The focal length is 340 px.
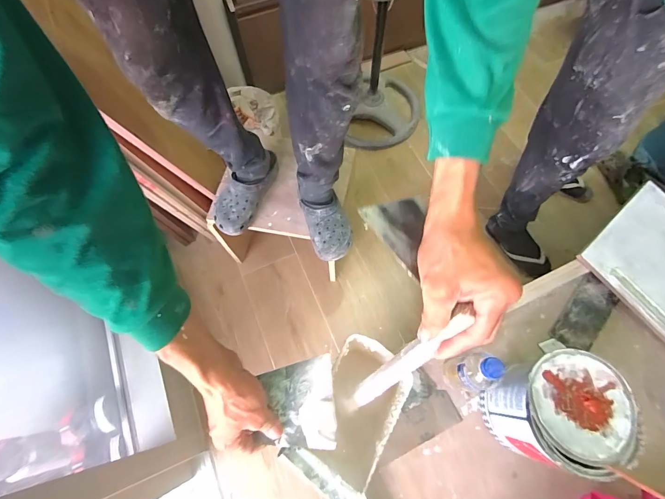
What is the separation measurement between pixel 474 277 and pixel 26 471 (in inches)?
42.16

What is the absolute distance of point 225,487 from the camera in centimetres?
91.7

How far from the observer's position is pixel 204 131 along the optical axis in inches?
25.07

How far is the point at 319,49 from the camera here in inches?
18.28

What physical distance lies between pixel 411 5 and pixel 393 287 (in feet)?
4.15

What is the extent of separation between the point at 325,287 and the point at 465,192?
88.5 cm

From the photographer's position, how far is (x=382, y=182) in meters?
1.21

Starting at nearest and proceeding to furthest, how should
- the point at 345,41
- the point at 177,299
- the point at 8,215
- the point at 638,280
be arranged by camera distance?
1. the point at 8,215
2. the point at 177,299
3. the point at 345,41
4. the point at 638,280

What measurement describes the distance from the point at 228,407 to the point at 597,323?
79.3 centimetres

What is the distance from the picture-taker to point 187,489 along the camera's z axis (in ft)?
3.03

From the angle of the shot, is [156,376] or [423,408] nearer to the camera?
[423,408]

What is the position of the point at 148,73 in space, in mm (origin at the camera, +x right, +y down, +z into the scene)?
(-254, -244, 464)

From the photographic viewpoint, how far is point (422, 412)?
686mm

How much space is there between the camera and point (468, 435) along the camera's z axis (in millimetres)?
665

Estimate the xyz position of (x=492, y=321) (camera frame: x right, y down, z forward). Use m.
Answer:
(0.129, 0.057, 0.269)

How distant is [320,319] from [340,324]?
6.8 centimetres

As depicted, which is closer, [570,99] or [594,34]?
[594,34]

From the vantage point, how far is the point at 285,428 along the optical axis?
0.41 m

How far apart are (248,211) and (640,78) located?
84.8cm

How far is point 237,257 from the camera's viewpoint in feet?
3.74

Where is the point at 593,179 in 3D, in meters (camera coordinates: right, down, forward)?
(1.000, -0.270, 1.255)

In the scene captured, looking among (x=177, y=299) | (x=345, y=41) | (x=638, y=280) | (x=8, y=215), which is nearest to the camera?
(x=8, y=215)

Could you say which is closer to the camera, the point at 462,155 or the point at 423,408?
the point at 462,155
